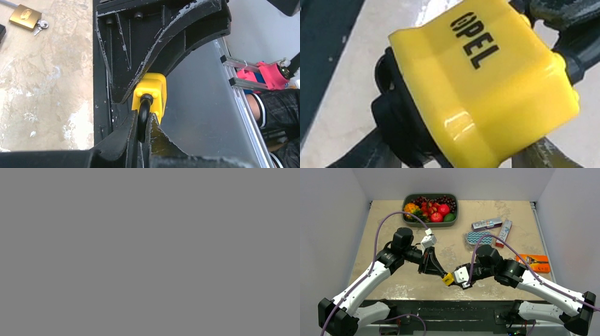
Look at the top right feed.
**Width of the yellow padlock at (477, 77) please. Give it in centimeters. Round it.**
3 cm

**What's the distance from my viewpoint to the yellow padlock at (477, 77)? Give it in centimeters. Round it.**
11 cm

